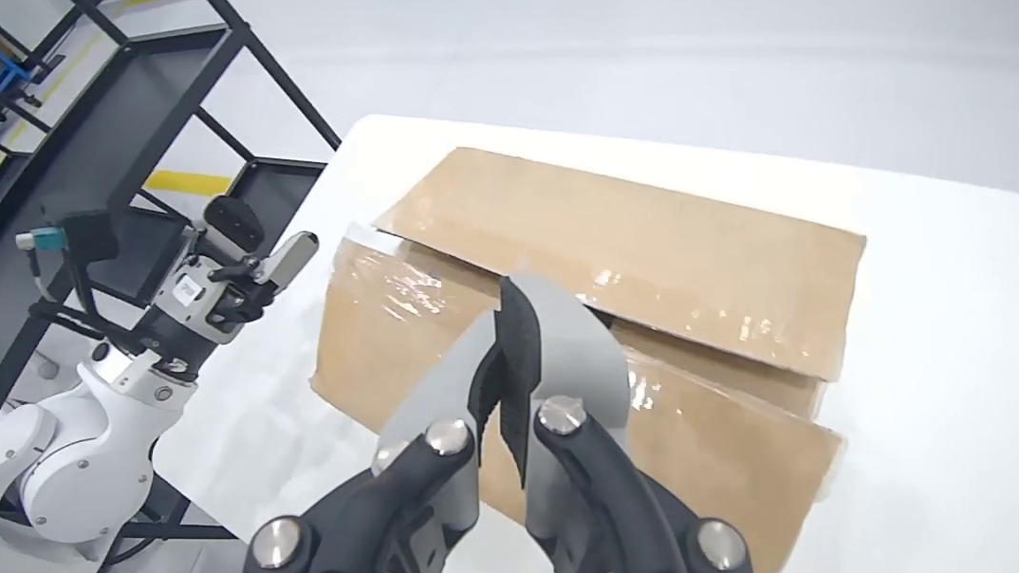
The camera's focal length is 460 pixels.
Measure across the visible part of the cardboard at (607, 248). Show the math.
Physical span ≈ 32.5 cm
Edge pixels: (403, 198), (848, 309)
Span in the image = √((848 - 403)² + (309 - 198)²) = 459 px
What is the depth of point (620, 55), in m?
1.493
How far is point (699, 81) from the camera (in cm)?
135.2
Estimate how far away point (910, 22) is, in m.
1.226
